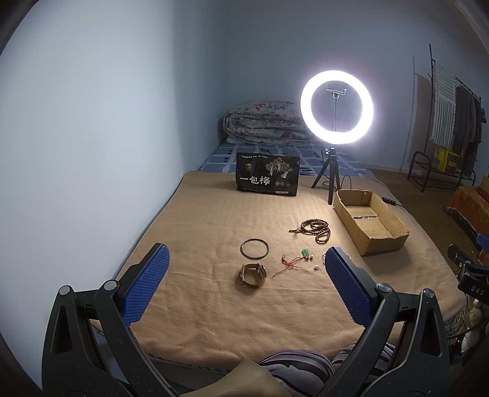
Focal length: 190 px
Which is closer to where the photo was taken from, the black printed bag or the folded quilt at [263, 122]?
Answer: The black printed bag.
From the camera, how far is the tan blanket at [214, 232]?
Answer: About 51.9 centimeters.
The black printed bag — how long is it?
Answer: About 23.6 centimeters.
In terms of depth, which comes first from the camera: the tripod or the brown-strap watch?
Answer: The brown-strap watch.
30 centimeters wide hole, the black printed bag pass or not
Write 1 for yes and 0 for no.
Answer: 1
Determine whether the green pendant or the open cardboard box is closer to the camera.
Answer: The green pendant.
